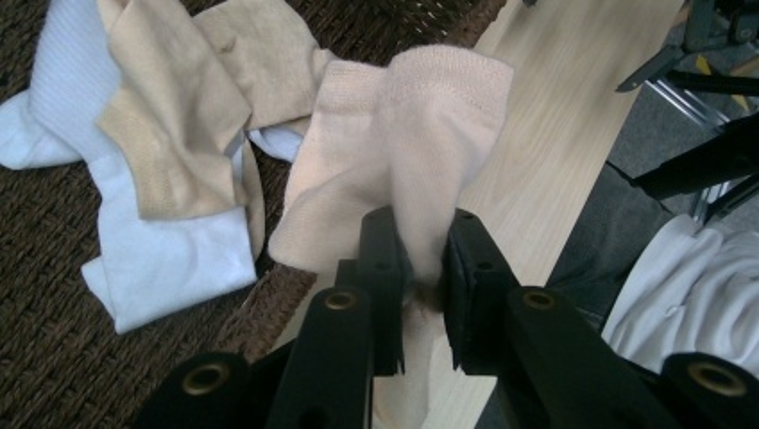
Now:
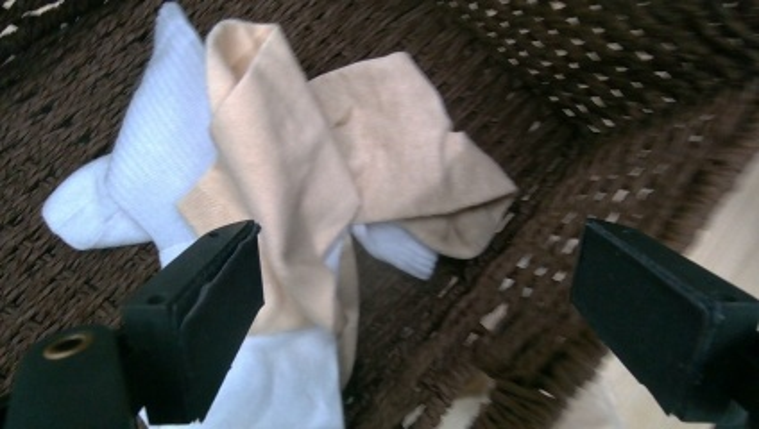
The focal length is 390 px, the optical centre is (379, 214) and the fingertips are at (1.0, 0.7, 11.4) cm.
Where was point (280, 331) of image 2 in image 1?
[198, 215]
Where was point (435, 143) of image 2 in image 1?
[303, 57]
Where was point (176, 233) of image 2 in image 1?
[101, 147]
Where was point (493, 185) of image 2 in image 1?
[355, 87]
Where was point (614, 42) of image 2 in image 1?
out of view
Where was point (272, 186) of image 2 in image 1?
[166, 90]
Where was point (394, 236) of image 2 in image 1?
[285, 138]
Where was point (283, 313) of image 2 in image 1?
[199, 200]
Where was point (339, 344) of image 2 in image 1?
[249, 223]
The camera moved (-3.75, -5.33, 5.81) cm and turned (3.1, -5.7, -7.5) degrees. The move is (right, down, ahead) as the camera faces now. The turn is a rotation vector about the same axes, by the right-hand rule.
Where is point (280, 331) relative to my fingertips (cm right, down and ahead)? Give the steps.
Same point in image 1: (198, 215)
Lens distortion: small
Without the rotation = (198, 215) rotated by (-3.1, 5.7, 7.5) degrees = (243, 215)
Parallax in y = 215 - 331 = -116 px
Pixels from centre = 215 - 214 = 1 px
Depth = (focal length · move down - pixels from centre · move ahead) / parallax = (390 · (-5.33) - 1 · 5.81) / (-116) = (-2078.7 - 5.81) / (-116) = -2084.51 / (-116) = 18.0 cm
Right of the camera = (x - centre x) · depth / focal length = (280 - 379) · 18.0 / 390 = -4.6 cm
Down from the camera = (y - centre y) · depth / focal length = (331 - 214) · 18.0 / 390 = 5.4 cm
From the fingertips = (right, down, depth) - fingertips = (-4.6, 5.4, 18.0) - (1.0, 0.7, 11.4) = (-5.6, 4.7, 6.6) cm
Would the fingertips close on that exact spot? no
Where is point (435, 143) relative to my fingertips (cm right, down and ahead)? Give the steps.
Same point in image 1: (303, 57)
Lens distortion: small
Without the rotation = (303, 57) rotated by (-3.1, 5.7, 7.5) degrees = (363, 77)
Parallax in x = 363 - 435 = -72 px
Pixels from centre = 363 - 379 = -16 px
Depth = (focal length · move right - pixels from centre · move ahead) / parallax = (390 · (-3.75) - (-16) · 5.81) / (-72) = (-1462.5 - (-92.96)) / (-72) = -1369.54 / (-72) = 19.0 cm
Right of the camera = (x - centre x) · depth / focal length = (435 - 379) · 19.0 / 390 = 2.7 cm
Down from the camera = (y - centre y) · depth / focal length = (143 - 214) · 19.0 / 390 = -3.5 cm
From the fingertips = (right, down, depth) - fingertips = (2.7, -3.5, 19.0) - (1.0, 0.7, 11.4) = (1.7, -4.2, 7.6) cm
Would the fingertips close on that exact spot? no
